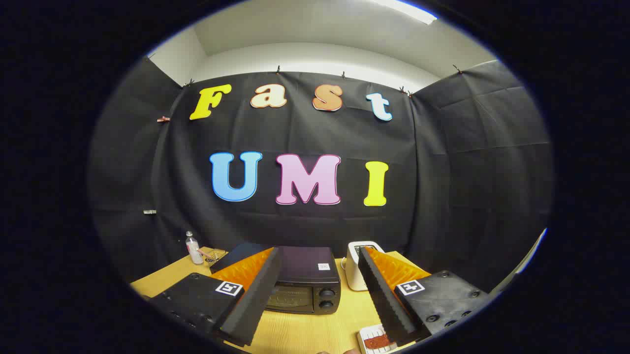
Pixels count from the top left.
- What's the range from the camera to the spot at x=279, y=244?
- 32.1 in
- How much greater is the camera distance to the spot at x=423, y=130 than to the spot at x=446, y=167?
- 5.6 in
- quick check: the spot at x=307, y=114 or the spot at x=368, y=256 closer to cam?
- The spot at x=368, y=256
- Depth reading at the spot at x=407, y=133?
- 40.3 in
- what is distance of the spot at x=370, y=206 to the camera
- 36.4 in
- Please give distance of the spot at x=407, y=133 from the spot at x=370, y=206.
- 27.1 in
- Find the distance between the spot at x=307, y=114 and the spot at x=423, y=130.
- 33.7 in
